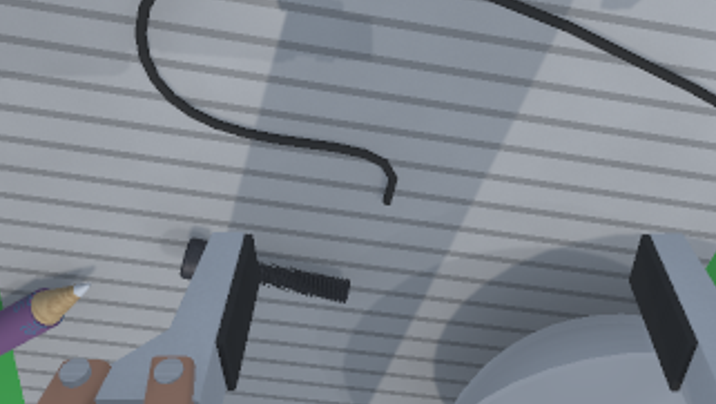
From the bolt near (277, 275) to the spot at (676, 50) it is 6.3 inches.
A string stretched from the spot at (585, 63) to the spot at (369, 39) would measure 2.7 inches.
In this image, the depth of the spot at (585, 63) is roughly 8.0 inches.
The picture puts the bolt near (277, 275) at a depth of 10.1 inches.
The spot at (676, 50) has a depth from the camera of 7.8 inches.
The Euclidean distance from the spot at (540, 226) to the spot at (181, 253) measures 5.5 inches.
